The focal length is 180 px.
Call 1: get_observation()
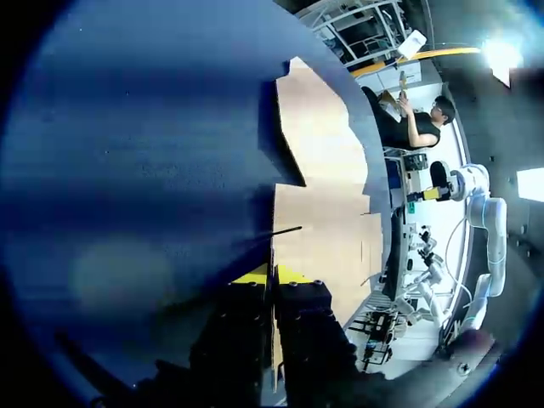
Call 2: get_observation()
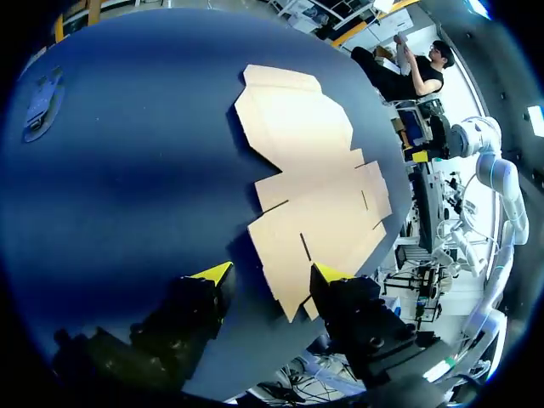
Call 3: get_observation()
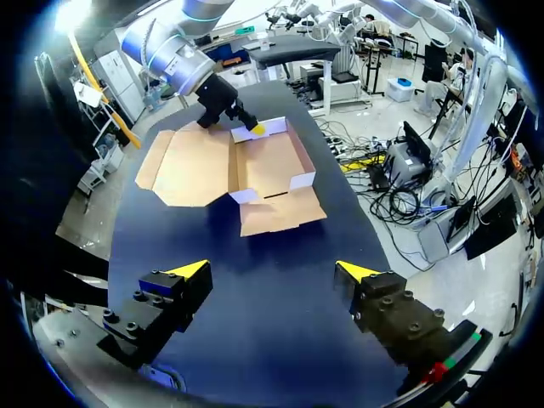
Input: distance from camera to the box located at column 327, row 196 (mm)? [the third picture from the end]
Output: 204 mm
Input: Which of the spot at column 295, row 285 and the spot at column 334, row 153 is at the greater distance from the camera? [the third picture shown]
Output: The spot at column 334, row 153
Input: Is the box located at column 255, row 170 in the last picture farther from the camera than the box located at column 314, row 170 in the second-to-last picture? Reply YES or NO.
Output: YES
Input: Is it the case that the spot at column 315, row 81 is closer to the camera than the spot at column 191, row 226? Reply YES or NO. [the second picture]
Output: NO
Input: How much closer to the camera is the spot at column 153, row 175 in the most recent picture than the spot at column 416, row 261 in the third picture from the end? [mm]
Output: 2782 mm
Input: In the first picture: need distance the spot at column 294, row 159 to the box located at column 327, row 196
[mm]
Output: 68 mm
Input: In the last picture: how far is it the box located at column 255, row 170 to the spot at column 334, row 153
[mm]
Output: 1143 mm
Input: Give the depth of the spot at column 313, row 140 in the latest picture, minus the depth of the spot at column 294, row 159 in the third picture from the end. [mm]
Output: 260 mm
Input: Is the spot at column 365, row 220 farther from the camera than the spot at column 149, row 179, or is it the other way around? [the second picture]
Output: The spot at column 365, row 220
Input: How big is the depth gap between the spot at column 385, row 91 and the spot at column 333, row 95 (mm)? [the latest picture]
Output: 247 mm
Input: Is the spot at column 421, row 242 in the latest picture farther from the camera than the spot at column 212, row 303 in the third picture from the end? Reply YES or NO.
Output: YES
